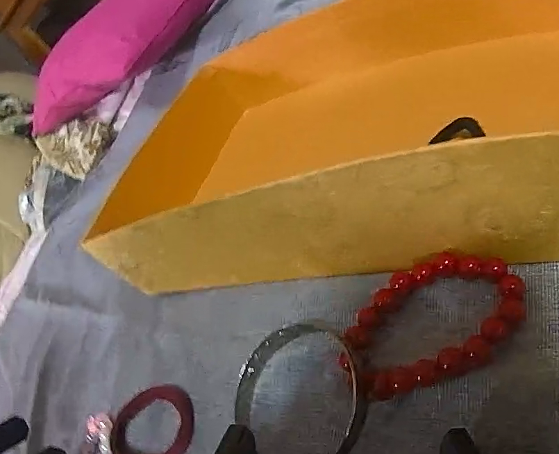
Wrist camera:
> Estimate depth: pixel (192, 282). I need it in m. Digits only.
0.239
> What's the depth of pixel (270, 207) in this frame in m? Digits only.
0.161
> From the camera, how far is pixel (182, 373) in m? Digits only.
0.210
